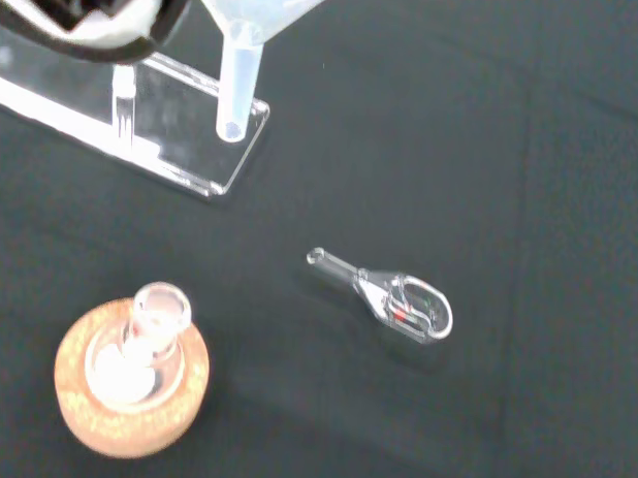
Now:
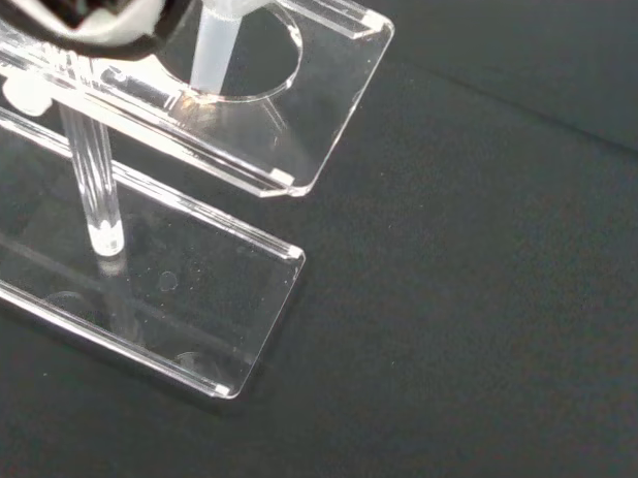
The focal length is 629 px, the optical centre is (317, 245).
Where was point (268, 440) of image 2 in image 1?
[248, 221]
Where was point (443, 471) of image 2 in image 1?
[372, 247]
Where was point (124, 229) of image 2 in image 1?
[134, 84]
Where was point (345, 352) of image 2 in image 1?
[301, 173]
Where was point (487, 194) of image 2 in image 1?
[403, 84]
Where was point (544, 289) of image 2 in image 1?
[444, 146]
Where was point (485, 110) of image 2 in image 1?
[401, 31]
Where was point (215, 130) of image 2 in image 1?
out of view
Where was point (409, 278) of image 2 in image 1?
[346, 132]
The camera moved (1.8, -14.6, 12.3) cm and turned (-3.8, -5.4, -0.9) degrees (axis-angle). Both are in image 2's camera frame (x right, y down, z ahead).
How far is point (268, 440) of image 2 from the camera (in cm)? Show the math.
In image 1: (248, 221)
Lens distortion: small
Without the rotation = (248, 221) rotated by (3.8, 5.4, 0.9) degrees = (308, 179)
Parallax in y = 179 − 440 = -261 px
Pixels from centre = 179 − 245 = -66 px
Depth = (focal length × move down − pixels from centre × move ahead) ÷ parallax = (629 × (-14.6) − (-66) × 12.3) ÷ (-261) = (-9183.4 − (-811.8)) ÷ (-261) = -8371.6 ÷ (-261) = 32.1 cm
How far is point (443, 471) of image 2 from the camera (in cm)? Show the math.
In image 1: (372, 247)
Lens distortion: small
Without the rotation = (372, 247) rotated by (3.8, 5.4, 0.9) degrees = (433, 206)
Parallax in y = 206 − 471 = -265 px
Pixels from centre = 206 − 245 = -39 px
Depth = (focal length × move down − pixels from centre × move ahead) ÷ parallax = (629 × (-14.6) − (-39) × 12.3) ÷ (-265) = (-9183.4 − (-479.7)) ÷ (-265) = -8703.7 ÷ (-265) = 32.8 cm
